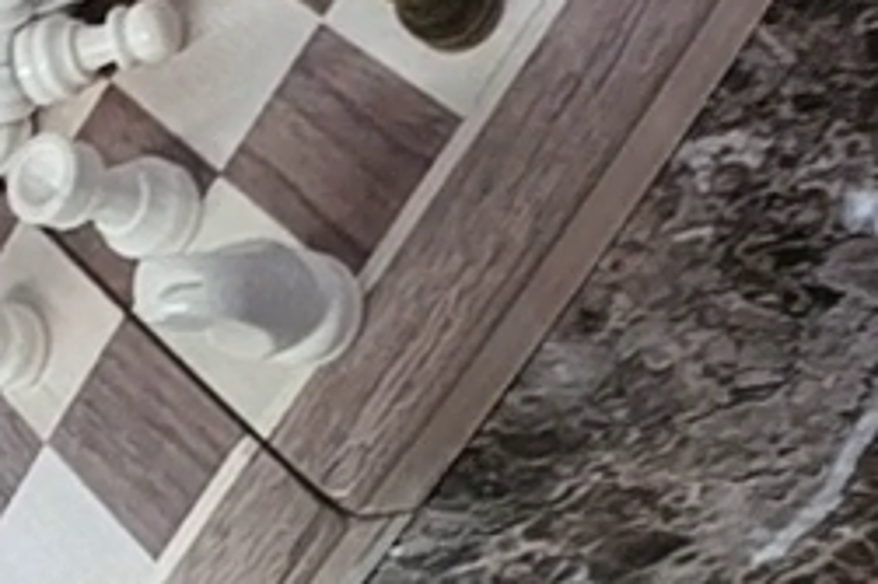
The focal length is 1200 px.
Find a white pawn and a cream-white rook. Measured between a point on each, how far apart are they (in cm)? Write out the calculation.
White pawn: at (145, 204), depth ≈ 18.1 cm
Cream-white rook: at (271, 302), depth ≈ 16.4 cm
Offset across the image ≈ 2.4 cm
Depth offset = 18.1 - 16.4 = 1.7 cm
Straight-line distance = √(offset across the image² + depth offset²) = √(2.4² + 1.7²) = 2.9 cm
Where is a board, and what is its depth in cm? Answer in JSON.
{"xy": [120, 547], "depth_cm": 18.2}
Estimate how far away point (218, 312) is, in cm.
16.1
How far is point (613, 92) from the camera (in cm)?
16.1
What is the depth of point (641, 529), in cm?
17.5
